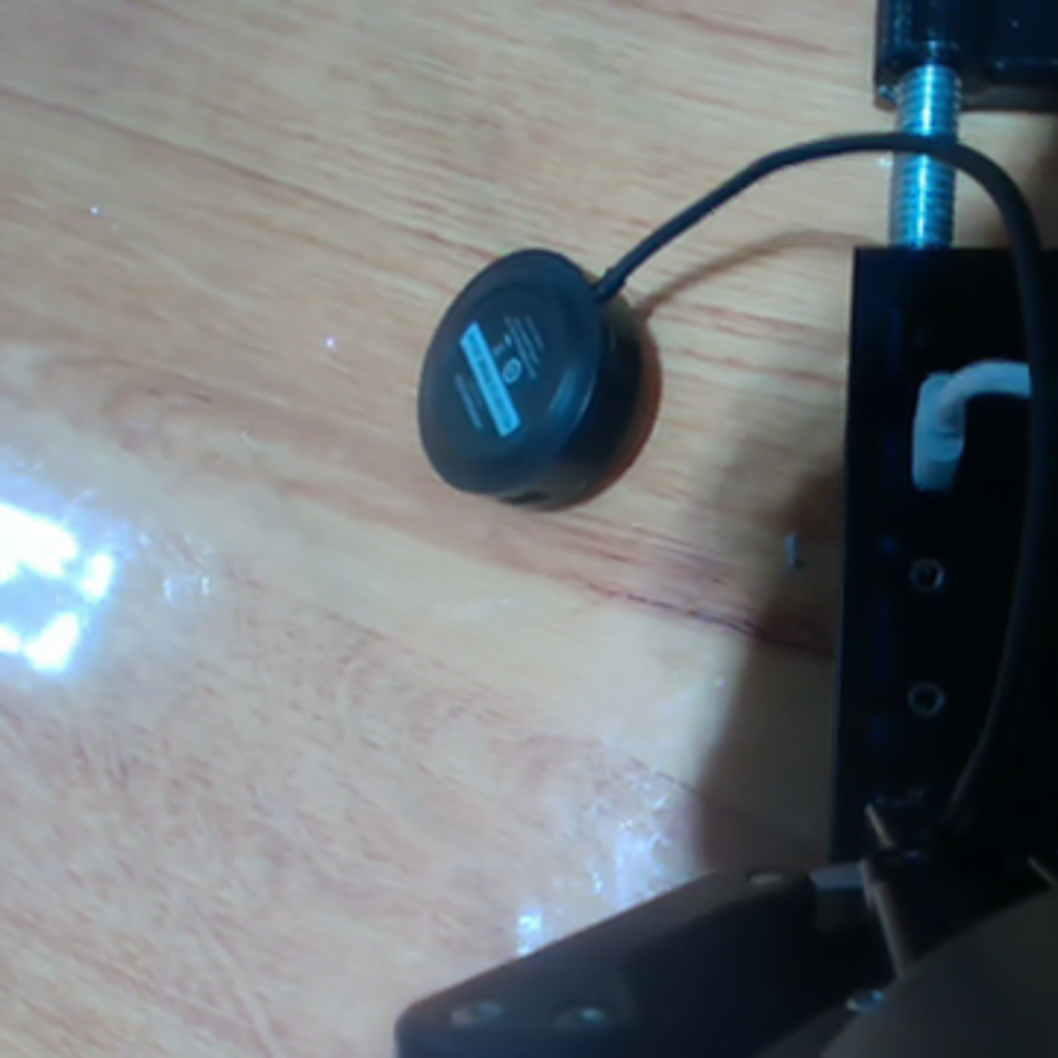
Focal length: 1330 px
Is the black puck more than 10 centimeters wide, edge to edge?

nope

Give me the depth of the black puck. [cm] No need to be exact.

roughly 31 centimeters

